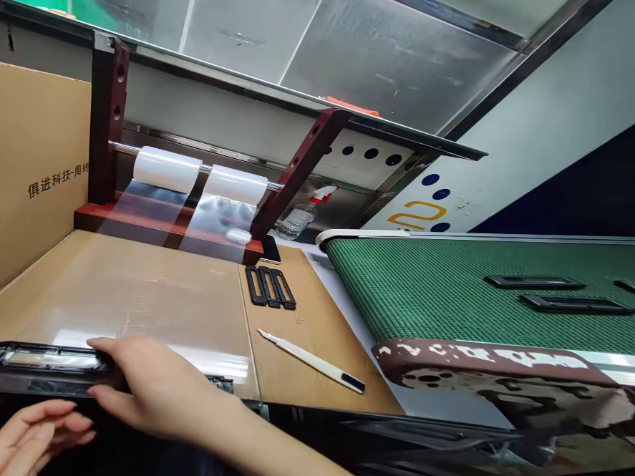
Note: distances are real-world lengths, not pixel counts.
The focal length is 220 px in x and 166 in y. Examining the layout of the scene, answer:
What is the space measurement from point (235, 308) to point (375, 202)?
58.4cm

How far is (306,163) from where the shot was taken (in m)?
0.42

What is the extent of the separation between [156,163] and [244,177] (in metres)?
0.17

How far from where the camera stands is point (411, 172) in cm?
73.8

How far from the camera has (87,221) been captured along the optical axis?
1.002 feet

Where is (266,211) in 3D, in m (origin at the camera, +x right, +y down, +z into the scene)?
(-0.101, -0.075, 0.483)

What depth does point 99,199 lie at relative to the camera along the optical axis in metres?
0.32

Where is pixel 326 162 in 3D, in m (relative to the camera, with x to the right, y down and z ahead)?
(0.023, -0.271, 0.660)

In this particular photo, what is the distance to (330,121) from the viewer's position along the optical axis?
383 mm

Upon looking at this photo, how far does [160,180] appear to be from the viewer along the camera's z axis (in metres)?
0.33

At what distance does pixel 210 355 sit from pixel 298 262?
15.26 inches

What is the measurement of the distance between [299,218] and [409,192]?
1.135ft

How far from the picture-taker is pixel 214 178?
14.68 inches

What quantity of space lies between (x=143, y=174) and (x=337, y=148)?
19.87 inches

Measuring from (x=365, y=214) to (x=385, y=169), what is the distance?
173 mm

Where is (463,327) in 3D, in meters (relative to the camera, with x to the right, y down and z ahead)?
(0.178, 0.159, 0.426)

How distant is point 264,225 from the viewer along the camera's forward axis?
1.630 ft

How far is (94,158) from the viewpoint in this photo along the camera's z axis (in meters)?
0.27
